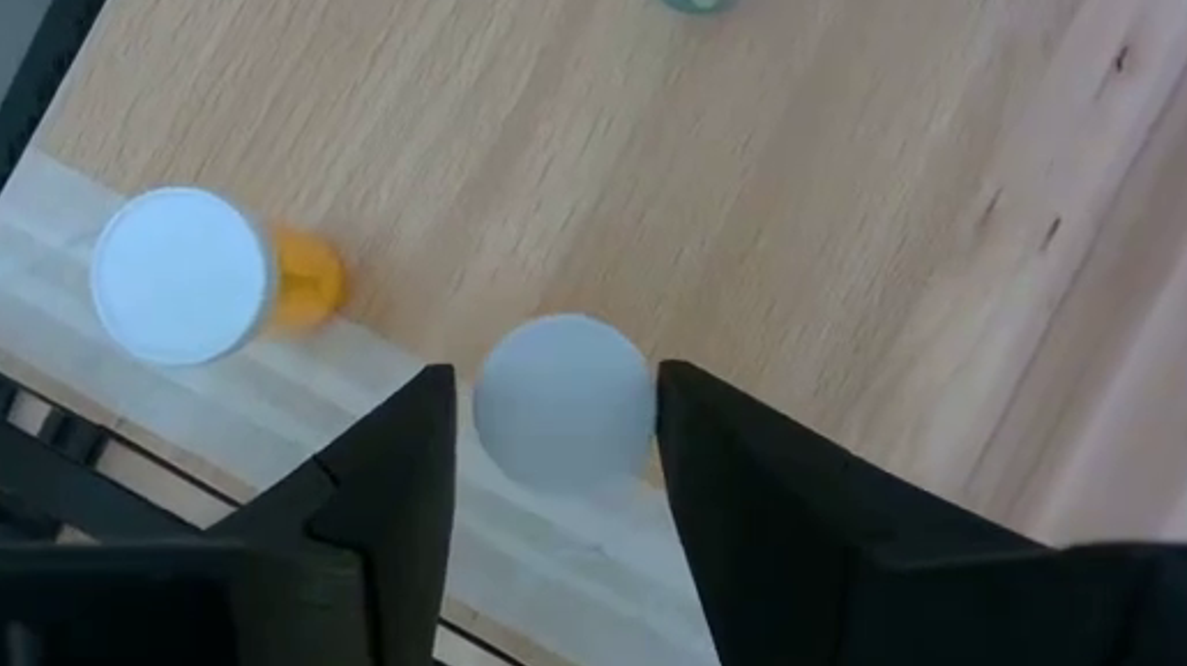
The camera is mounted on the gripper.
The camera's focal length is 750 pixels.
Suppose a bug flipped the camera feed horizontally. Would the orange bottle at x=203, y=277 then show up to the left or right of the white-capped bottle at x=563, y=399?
Right.
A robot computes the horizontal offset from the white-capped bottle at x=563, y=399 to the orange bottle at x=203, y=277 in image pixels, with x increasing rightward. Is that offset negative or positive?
Negative.
